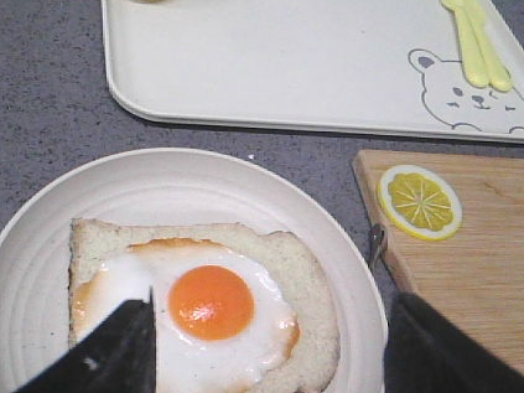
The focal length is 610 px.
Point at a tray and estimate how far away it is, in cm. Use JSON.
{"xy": [310, 29], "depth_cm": 49.8}
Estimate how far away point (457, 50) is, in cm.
54.3
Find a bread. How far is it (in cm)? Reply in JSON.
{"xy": [290, 263], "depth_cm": 33.1}
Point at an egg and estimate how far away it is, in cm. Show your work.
Pixel: (227, 329)
Opposite edges: (120, 254), (258, 382)
Apparent span = sqrt((258 - 120)^2 + (382 - 254)^2) = 188 px
Physical span: about 9.0 cm
Distance = focal length * physical span / apparent span = 610 * 9.0 / 188 = 29.2 cm
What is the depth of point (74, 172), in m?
0.315
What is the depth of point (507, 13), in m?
0.622
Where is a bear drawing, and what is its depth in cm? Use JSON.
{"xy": [463, 105], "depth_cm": 49.4}
